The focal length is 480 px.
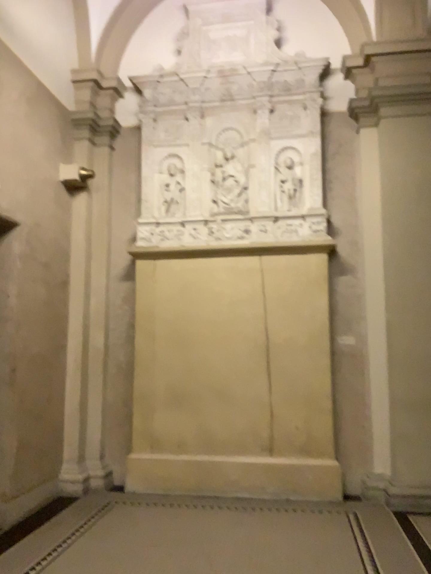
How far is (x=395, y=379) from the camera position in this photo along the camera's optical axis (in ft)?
15.8

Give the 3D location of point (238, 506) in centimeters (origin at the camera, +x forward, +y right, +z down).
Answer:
(463, 21, 212)

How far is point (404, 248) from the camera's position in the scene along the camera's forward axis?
4844 mm

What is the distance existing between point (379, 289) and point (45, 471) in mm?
3818

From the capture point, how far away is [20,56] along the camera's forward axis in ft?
14.8

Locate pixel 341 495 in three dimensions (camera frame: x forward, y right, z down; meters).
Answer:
(4.96, 1.28, 2.16)

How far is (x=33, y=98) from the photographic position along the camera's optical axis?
189 inches

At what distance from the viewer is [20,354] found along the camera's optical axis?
175 inches

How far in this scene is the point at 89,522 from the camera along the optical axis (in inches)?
166

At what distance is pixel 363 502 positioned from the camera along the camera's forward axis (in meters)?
4.72

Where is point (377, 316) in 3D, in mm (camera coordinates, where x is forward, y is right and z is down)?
(4984, 1655, 318)

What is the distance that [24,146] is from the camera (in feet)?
15.1

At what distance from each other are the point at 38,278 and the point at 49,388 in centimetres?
114

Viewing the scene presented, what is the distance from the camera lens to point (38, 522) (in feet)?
14.0
